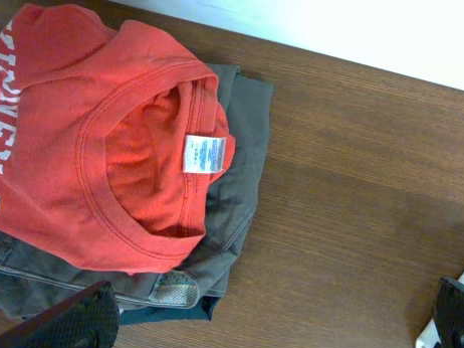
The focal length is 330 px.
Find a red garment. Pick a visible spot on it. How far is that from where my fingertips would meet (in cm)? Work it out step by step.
Where the fingertips would meet: pixel (274, 297), depth: about 9.5 cm
Red garment: pixel (72, 179), depth: about 27.6 cm
Ahead = object depth - fingertip depth = 27.6 - 9.5 = 18.1 cm
Right of the fingertips: about -17.4 cm
Down from the fingertips: about -3.6 cm
Straight-line distance = sqrt(ahead^2 + right^2 + down^2) = sqrt(18.1^2 + (-17.4)^2 + (-3.6)^2) = 25.4 cm
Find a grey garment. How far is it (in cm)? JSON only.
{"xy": [37, 273], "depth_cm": 29.2}
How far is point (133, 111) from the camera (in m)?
0.303
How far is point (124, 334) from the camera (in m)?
0.358
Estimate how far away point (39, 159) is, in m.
0.271
